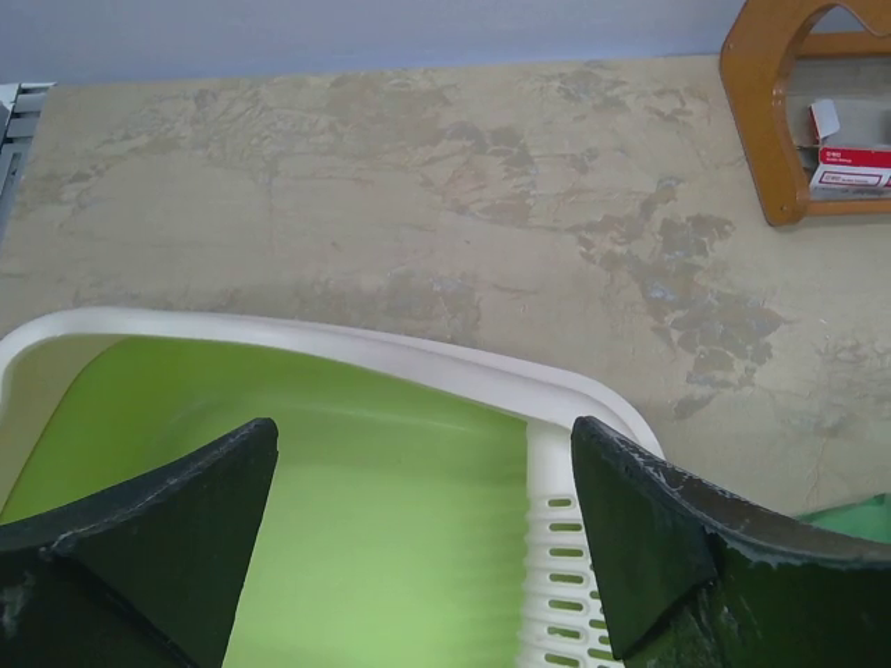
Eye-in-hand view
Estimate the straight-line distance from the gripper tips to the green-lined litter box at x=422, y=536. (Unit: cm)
23.0 cm.
